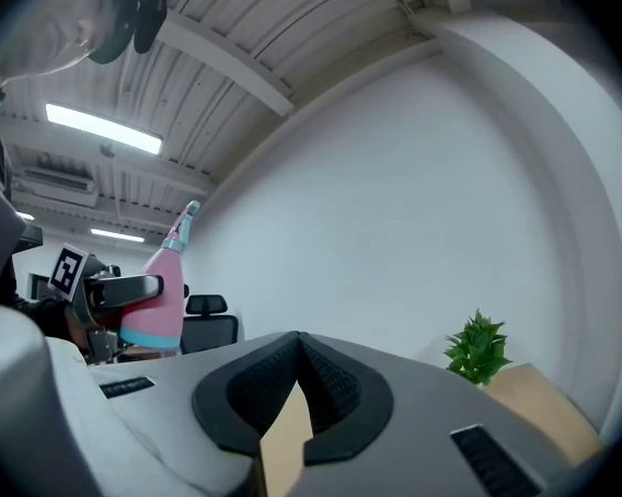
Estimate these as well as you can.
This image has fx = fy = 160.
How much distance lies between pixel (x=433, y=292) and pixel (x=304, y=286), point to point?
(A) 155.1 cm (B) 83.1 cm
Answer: B
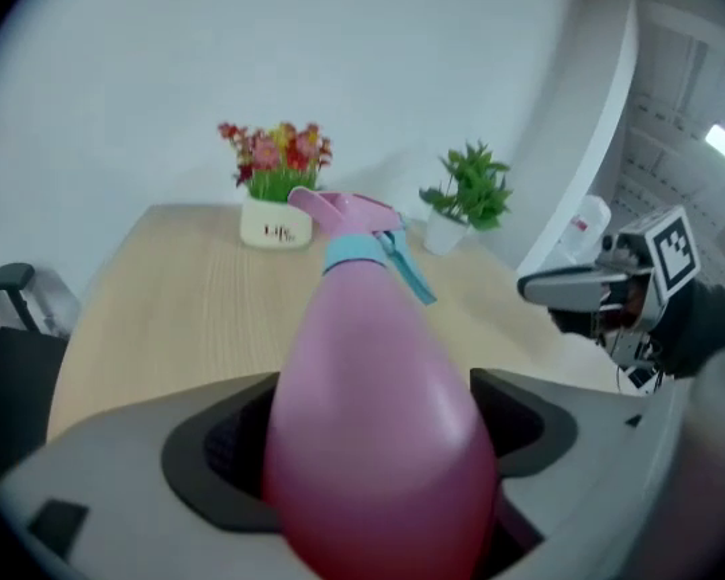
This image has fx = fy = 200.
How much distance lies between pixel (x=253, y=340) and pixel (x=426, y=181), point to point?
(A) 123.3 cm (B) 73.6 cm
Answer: B
